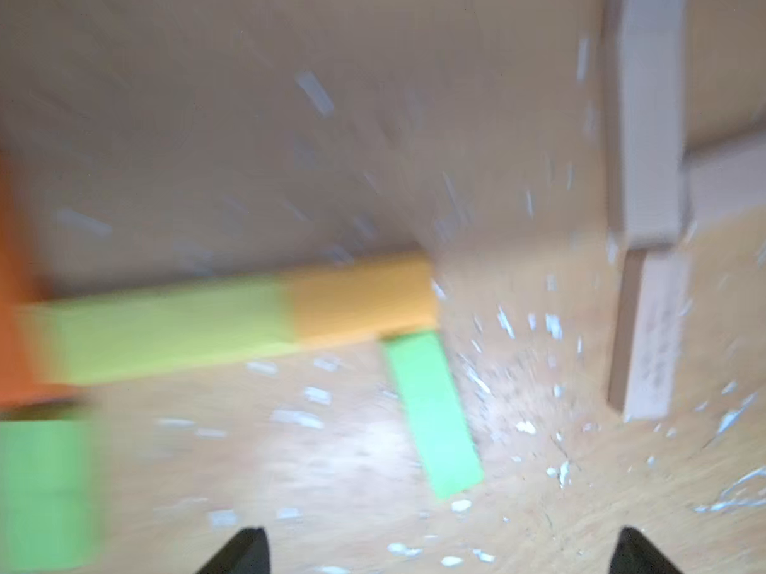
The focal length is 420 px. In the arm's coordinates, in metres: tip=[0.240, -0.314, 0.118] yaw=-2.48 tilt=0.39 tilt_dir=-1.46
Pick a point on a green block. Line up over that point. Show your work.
Green block: pixel (432, 412)
Where the gripper would land: (381, 390)
Offset right in the image ≈ 0.022 m
Offset up in the image ≈ -0.007 m
Image right, in the arm's axes = (cos(yaw), sin(yaw)) = (cos(-2.48), sin(-2.48)) = (-0.789, -0.614)
Image up, in the arm's axes = (-sin(yaw), cos(yaw)) = (0.614, -0.789)
Move = offset right × image right + offset up × image up = 0.022 × (-0.789, -0.614) + (-0.007) × (0.614, -0.789) = (-0.022, -0.008) m
Goal = tip + move = (0.240, -0.314) + (-0.022, -0.008) = (0.218, -0.322) m
Distance to move = √((-0.022)² + (-0.008)²) = 0.023 m
Lined up before the move (within 0.02 m)? 0.023 ≥ 0.02, so no
